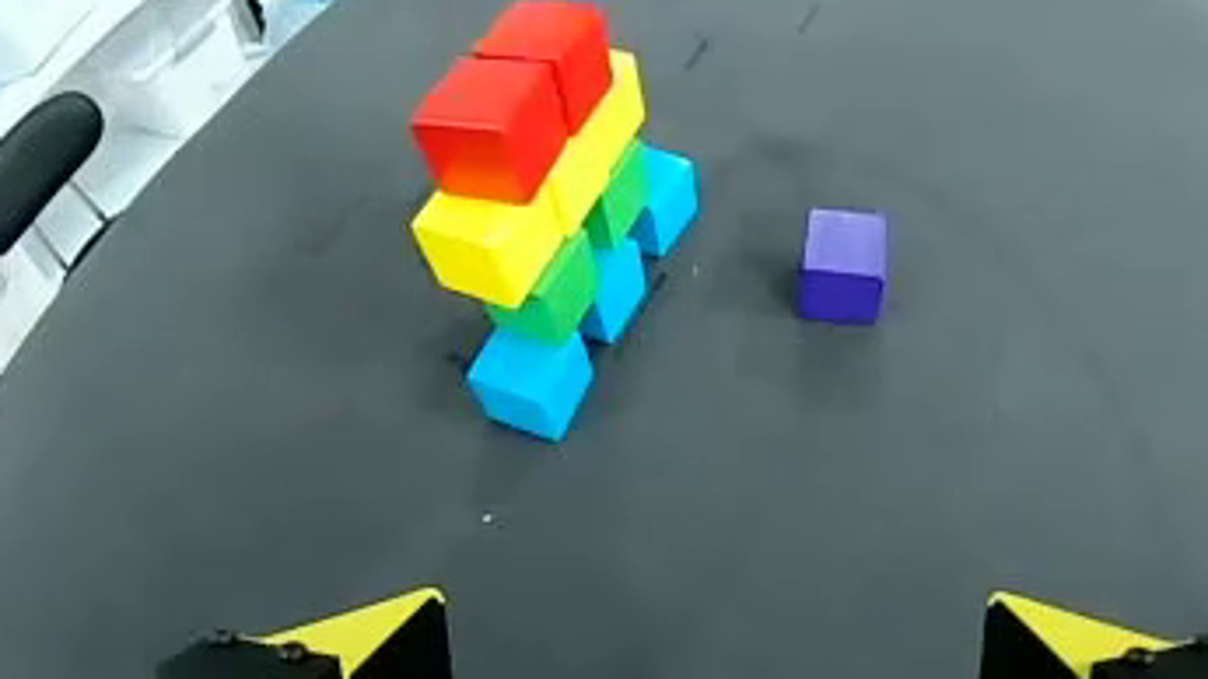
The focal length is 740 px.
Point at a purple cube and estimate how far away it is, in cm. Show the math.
Position in the image: (845, 246)
Edge pixels: (842, 211), (842, 320)
Size in the image = 320 - 211 = 109 px
Real size: about 4.0 cm
Depth = focal length * real size / size in the image = 740 * 4.0 / 109 = 27.2 cm
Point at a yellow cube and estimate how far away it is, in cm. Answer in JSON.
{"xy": [488, 250], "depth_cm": 19.6}
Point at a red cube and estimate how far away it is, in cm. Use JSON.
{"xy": [558, 36], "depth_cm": 20.1}
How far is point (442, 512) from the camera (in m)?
0.243
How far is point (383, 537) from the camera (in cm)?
23.8
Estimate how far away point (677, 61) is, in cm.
38.0
